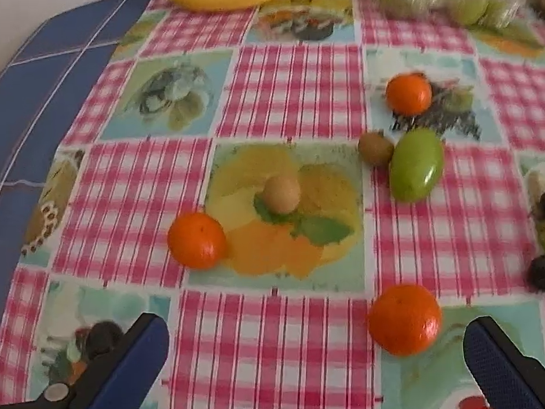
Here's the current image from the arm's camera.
the small tan fruit located at 281,193 aperture needed = 0.03 m
the green mango located at 416,165 camera distance = 0.22 m
real distance the kiwi located at 376,147 to the small tan fruit located at 281,193 = 0.07 m
